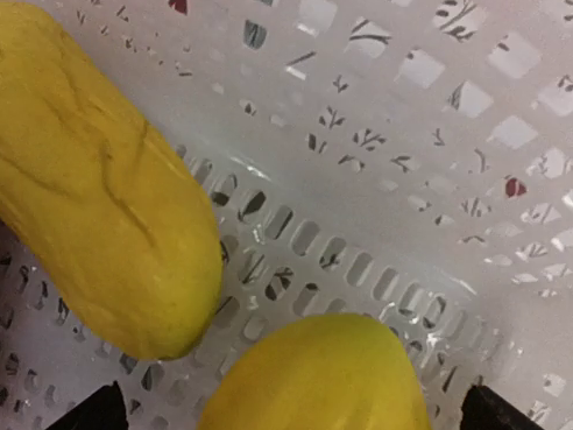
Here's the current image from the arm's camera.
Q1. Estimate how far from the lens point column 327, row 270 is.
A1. 120mm

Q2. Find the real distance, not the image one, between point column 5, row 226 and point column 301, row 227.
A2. 104mm

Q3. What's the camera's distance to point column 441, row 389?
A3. 119mm

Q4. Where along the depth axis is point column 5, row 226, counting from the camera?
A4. 117mm

